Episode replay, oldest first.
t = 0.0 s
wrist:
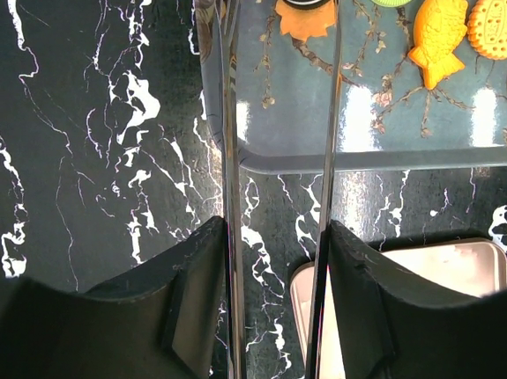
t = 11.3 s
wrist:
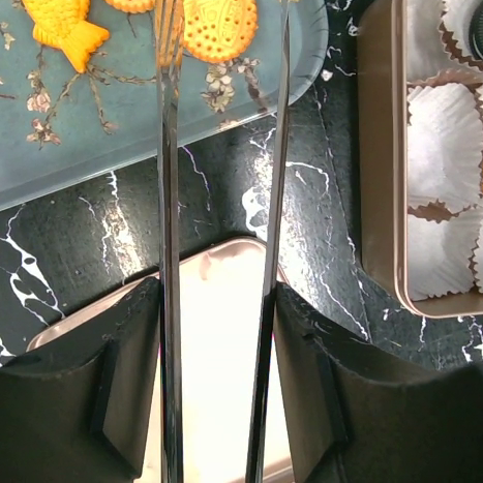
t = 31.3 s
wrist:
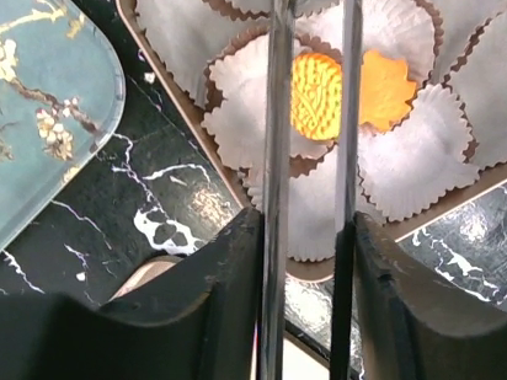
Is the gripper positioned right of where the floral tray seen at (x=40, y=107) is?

Yes

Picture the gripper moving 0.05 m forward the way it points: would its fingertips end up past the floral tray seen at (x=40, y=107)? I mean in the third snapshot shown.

No

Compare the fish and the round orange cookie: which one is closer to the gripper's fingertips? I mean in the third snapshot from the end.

The fish

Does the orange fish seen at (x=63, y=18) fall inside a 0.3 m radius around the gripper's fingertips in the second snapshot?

Yes

